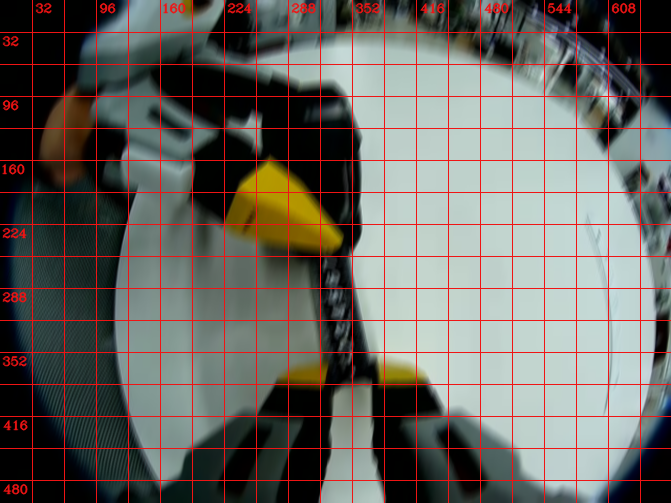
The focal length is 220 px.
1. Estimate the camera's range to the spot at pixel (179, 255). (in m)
0.147
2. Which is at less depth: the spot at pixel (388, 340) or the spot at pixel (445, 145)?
spot at pixel (388, 340)
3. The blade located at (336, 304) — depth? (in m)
0.113
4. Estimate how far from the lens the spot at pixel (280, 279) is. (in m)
0.142
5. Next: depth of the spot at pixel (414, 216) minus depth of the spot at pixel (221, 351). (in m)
0.031
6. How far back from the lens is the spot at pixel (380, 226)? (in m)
0.154
